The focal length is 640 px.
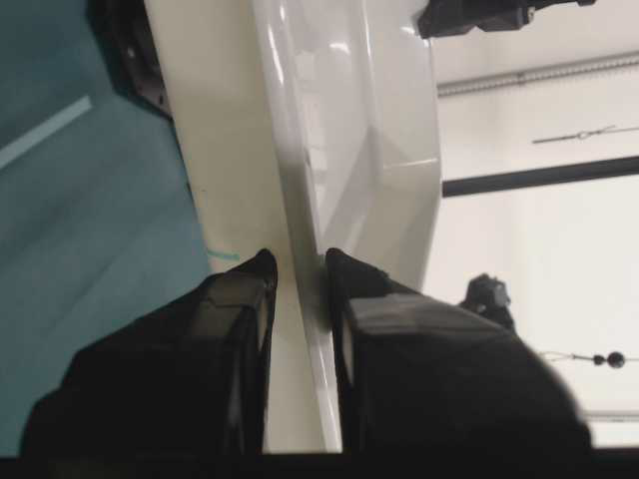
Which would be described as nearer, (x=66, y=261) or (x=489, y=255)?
(x=66, y=261)

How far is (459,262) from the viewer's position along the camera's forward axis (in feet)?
4.551

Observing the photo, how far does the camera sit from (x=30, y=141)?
57.3 cm

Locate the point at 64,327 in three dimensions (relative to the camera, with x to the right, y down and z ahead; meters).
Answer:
(-0.227, 0.086, 0.592)

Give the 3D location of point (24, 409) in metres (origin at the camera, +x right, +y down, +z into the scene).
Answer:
(-0.242, 0.149, 0.539)

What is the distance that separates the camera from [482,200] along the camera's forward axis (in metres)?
1.307

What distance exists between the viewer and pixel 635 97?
109.7 cm

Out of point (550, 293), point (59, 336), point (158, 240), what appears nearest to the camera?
point (59, 336)

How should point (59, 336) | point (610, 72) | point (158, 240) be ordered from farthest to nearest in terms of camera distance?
point (610, 72)
point (158, 240)
point (59, 336)

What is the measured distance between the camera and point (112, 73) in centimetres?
69.4

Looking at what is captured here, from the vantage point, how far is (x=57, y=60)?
0.617 meters

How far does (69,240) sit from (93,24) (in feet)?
0.783

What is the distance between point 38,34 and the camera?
23.44 inches

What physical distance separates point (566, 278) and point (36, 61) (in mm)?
1116

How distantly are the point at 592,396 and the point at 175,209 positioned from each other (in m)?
1.158

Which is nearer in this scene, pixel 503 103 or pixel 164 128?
pixel 164 128

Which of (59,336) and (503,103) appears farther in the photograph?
(503,103)

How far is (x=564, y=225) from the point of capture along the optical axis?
1.281 meters

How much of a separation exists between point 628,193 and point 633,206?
0.029 metres

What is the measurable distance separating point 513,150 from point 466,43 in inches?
8.58

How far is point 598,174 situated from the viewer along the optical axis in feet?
3.295

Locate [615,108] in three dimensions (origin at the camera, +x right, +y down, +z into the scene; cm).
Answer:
(54.1, -22.4, 111.0)

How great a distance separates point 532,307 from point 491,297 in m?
0.581
